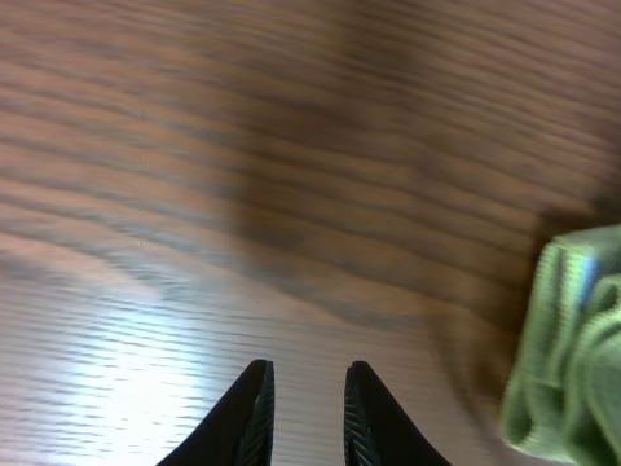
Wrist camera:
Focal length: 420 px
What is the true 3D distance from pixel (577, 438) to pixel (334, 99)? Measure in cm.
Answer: 16.9
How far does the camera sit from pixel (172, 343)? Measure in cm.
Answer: 16.8
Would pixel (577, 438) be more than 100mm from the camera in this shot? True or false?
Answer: true
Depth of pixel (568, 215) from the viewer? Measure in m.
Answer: 0.191
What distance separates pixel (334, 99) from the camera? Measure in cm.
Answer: 17.0
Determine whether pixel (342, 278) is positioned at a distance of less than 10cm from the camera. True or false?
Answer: false
